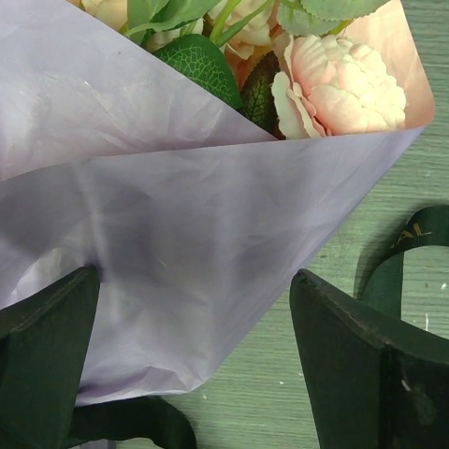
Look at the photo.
**Pushing the bloom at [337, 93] leftward: does that bring it nearer the image centre?
Options: no | yes**
yes

**To check whether a tray fits between them, you run a ruler from the bouquet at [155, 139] toward the bloom. Which way in the picture does it point, left or right?
Options: right | left**
right

